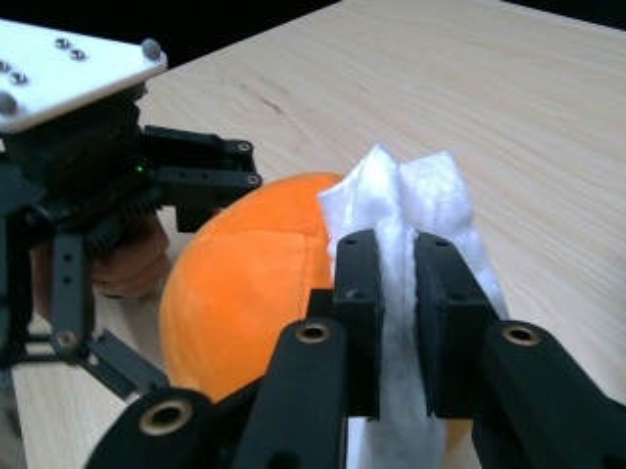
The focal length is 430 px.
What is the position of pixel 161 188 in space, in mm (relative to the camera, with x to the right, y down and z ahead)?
(-70, -22, 206)

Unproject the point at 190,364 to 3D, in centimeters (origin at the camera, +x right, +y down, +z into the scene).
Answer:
(-3.3, 3.6, 12.0)

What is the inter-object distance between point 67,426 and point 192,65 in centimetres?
43.3

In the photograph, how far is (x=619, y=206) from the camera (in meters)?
0.260

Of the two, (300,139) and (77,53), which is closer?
(77,53)

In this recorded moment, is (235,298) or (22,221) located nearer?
(235,298)

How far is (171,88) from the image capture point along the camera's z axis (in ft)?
1.635

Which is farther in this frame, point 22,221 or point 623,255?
point 623,255

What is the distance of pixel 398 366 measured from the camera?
0.085 meters

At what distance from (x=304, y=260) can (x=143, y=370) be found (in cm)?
8.6

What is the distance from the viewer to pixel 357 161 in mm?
344

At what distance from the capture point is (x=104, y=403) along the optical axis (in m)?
0.238

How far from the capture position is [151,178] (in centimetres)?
20.8

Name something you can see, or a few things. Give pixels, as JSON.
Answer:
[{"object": "white wipe", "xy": [405, 196]}]

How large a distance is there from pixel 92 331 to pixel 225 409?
0.419 ft

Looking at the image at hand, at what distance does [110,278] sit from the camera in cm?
22.5

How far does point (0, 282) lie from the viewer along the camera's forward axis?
0.166 metres

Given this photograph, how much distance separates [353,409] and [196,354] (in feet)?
0.185
